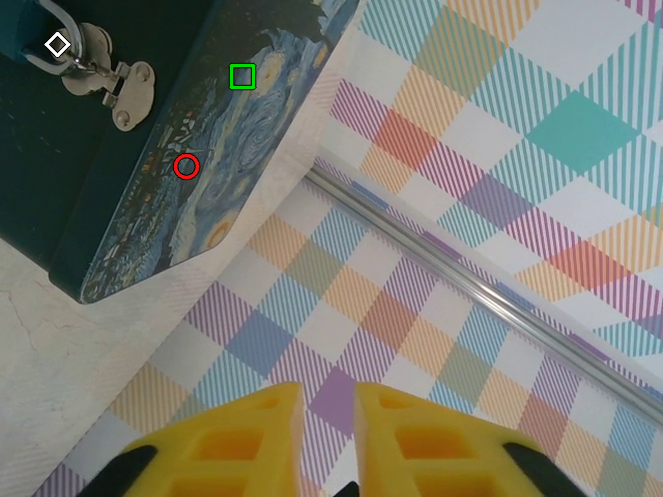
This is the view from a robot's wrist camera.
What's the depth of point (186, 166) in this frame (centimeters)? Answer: 16.3
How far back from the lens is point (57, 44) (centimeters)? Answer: 12.7
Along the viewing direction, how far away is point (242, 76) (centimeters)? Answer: 15.7
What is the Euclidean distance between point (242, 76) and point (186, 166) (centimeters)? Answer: 4.2
